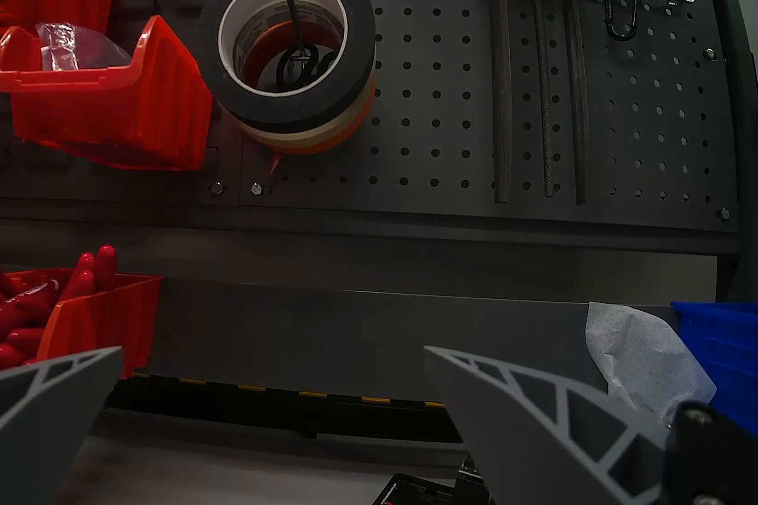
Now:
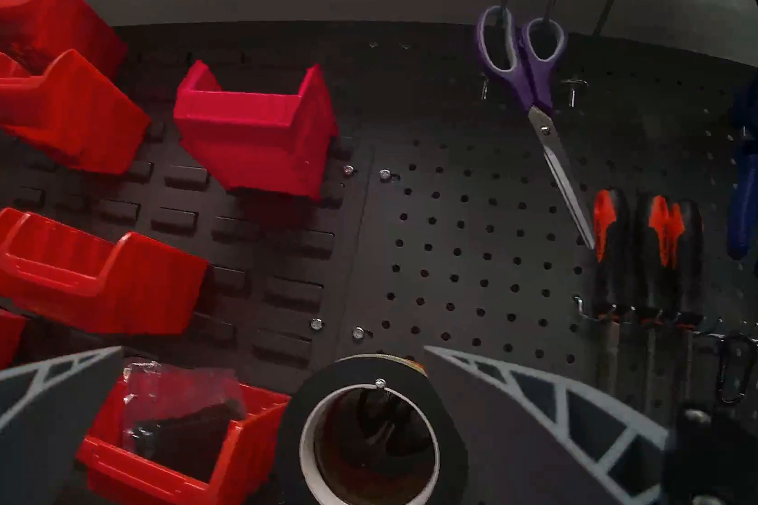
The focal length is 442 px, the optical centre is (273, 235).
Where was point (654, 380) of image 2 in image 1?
[546, 21]
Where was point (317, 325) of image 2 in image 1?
hidden
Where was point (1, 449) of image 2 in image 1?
on the gripper
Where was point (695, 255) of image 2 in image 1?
out of view
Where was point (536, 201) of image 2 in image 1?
out of view
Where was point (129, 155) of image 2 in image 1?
out of view
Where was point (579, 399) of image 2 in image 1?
on the gripper
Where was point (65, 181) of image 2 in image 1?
out of view
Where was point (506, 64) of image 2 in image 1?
out of view
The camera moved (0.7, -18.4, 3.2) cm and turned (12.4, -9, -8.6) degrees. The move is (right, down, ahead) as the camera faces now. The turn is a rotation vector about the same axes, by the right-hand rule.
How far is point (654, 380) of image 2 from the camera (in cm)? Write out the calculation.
Match in image 1: (546, 21)
Lens distortion: too large to triangulate
Estimated depth: about 30.6 cm
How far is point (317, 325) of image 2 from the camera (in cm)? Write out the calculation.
Match in image 1: hidden, so can't triangulate
Estimated depth: about 39.6 cm
